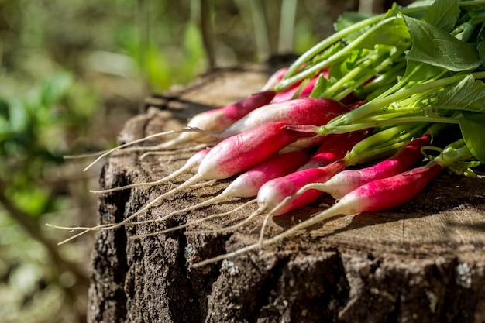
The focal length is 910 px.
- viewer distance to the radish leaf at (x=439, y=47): 433 mm
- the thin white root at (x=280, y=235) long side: 71 mm
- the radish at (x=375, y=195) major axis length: 134 mm
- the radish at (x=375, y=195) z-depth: 404 mm
